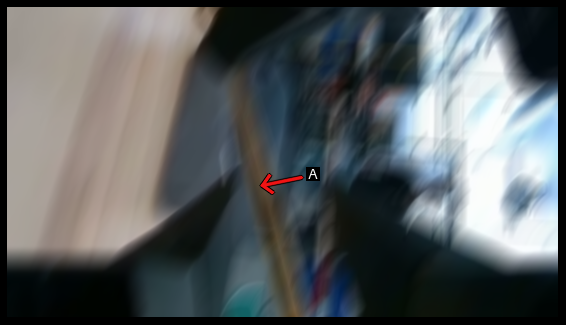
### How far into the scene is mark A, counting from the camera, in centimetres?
11.4 cm

